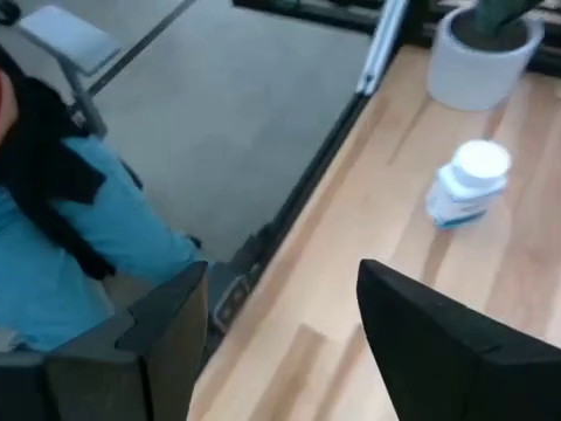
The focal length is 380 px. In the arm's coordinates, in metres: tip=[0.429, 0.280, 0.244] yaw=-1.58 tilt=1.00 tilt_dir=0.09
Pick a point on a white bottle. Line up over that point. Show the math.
White bottle: at (468, 180)
Where the gripper would land: (309, 412)
Error right in the picture ≈ 0.145 m
Error up in the picture ≈ 0.154 m
Picture right, in the arm's axes = (cos(yaw), sin(yaw)) = (cos(-1.58), sin(-1.58)) = (-0.009, -1.000)
Picture up, in the arm's axes = (-sin(yaw), cos(yaw)) = (1.000, -0.009)
Move = error right × picture right + error up × picture up = 0.145 × (-0.009, -1.000) + 0.154 × (1.000, -0.009) = (0.153, -0.146) m
New position = tip + move = (0.429, 0.280) + (0.153, -0.146) = (0.582, 0.134) m
Length of the move = √(0.153² + (-0.146)²) = 0.211 m
Lined up before moving (within 0.02 m)? 0.211 ≥ 0.02, so no
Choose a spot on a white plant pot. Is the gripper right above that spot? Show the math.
White plant pot: at (479, 53)
Where the gripper would land: (309, 412)
Error right in the picture ≈ 0.208 m
Error up in the picture ≈ 0.320 m
Picture right, in the arm's axes = (cos(yaw), sin(yaw)) = (cos(-1.58), sin(-1.58)) = (-0.009, -1.000)
Picture up, in the arm's axes = (-sin(yaw), cos(yaw)) = (1.000, -0.009)
Move = error right × picture right + error up × picture up = 0.208 × (-0.009, -1.000) + 0.320 × (1.000, -0.009) = (0.318, -0.211) m
New position = tip + move = (0.429, 0.280) + (0.318, -0.211) = (0.747, 0.069) m
Length of the move = √(0.318² + (-0.211)²) = 0.382 m
Lined up (within 0.02 m)? 0.382 ≥ 0.02, so no
